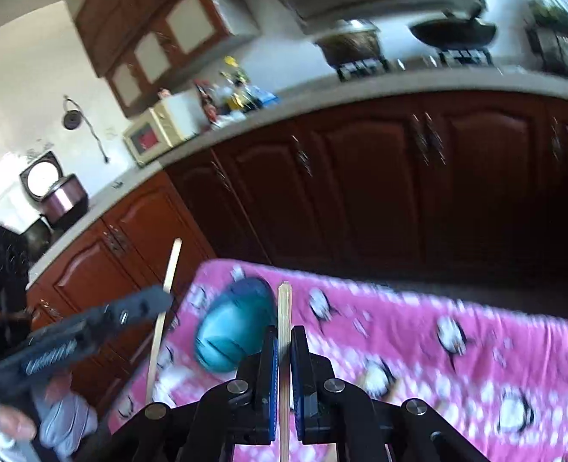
The vector from the rice cooker at (62, 199) to the microwave at (156, 135) has a length of 685 millimetres.
The vector from the surface at (207, 180) to the dark wooden cabinet run at (404, 169) has a length of 839 millimetres.
The vector from the teal cup at (233, 332) to the pale counter at (361, 87) has a length of 682 millimetres.
The vector from the surface at (501, 292) to the surface at (155, 169) has a length of 1675 millimetres.
